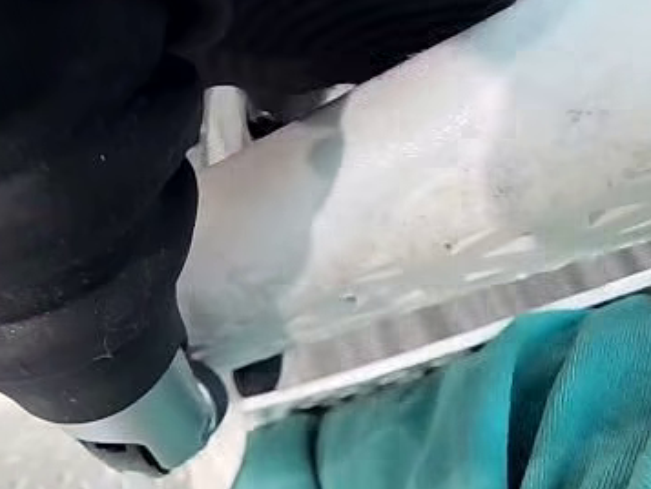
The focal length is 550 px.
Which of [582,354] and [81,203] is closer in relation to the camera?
[81,203]

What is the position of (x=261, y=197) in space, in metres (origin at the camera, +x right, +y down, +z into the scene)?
(-0.011, -0.007, 0.092)

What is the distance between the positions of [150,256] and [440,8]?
0.059m

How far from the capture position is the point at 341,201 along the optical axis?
0.090 meters

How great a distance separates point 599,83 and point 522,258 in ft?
0.099

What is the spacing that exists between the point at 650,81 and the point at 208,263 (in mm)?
68

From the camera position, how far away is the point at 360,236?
92 millimetres

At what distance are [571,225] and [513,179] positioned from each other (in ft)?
0.049

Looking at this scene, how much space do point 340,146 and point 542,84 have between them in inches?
1.13

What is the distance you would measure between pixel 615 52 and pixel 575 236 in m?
0.029

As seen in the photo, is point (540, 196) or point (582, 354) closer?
point (540, 196)

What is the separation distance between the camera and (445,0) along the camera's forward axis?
90mm

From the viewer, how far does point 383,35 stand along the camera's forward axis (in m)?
0.095

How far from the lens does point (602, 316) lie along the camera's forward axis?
4.97 inches

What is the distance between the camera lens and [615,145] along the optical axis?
3.32 inches

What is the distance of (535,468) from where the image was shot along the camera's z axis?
11.5cm

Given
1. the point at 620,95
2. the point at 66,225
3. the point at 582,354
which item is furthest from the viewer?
the point at 582,354

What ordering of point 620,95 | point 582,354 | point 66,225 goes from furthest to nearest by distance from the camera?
point 582,354, point 620,95, point 66,225

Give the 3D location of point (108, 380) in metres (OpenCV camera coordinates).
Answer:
(-0.028, 0.017, 0.068)

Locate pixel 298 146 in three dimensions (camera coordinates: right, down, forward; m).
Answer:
(-0.005, -0.015, 0.093)

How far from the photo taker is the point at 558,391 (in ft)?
0.391

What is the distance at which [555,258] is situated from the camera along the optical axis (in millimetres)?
104

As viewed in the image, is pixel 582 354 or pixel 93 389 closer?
pixel 93 389
